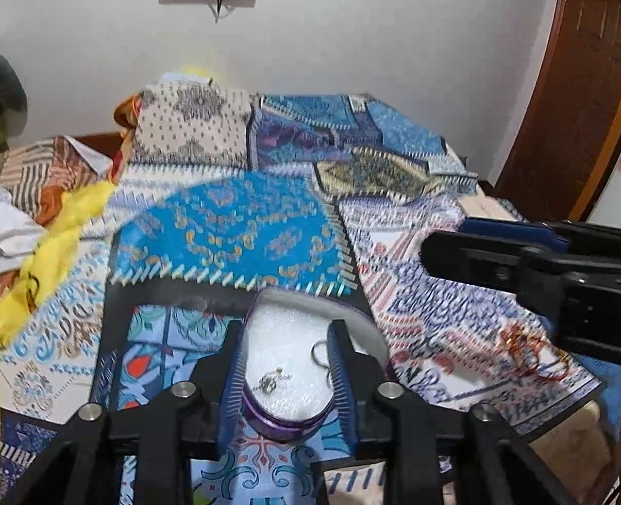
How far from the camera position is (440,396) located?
17.2 cm

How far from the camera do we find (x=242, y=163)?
1.757 ft

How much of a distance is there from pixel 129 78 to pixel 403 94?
1.391 m

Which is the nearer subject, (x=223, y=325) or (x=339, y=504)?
(x=339, y=504)

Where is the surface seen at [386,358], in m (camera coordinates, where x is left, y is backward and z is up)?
(-0.051, -0.198, -0.070)

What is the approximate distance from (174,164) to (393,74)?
55.06 inches

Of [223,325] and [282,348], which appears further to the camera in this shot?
[223,325]

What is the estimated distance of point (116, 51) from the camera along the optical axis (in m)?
0.975

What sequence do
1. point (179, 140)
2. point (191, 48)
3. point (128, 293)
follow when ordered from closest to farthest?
point (128, 293) < point (179, 140) < point (191, 48)

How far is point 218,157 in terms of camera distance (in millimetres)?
515

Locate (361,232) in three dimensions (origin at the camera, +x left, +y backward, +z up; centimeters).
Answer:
(-5.5, -34.2, 2.2)

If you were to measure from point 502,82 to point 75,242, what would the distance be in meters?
2.311

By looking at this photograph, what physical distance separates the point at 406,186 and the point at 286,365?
41.1cm

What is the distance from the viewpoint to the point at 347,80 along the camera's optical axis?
4.620ft

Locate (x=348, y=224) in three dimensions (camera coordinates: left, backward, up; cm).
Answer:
(-4.1, -34.2, 3.0)

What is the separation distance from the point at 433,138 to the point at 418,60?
972 millimetres

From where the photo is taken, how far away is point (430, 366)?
19.1 cm

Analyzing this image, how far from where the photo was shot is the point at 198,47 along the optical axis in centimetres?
110.7

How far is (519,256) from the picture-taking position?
0.087 metres

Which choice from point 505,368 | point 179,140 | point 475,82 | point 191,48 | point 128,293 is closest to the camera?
point 505,368

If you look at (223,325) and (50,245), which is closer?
(223,325)

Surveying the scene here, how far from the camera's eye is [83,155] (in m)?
0.694

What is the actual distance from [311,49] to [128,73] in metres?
0.845
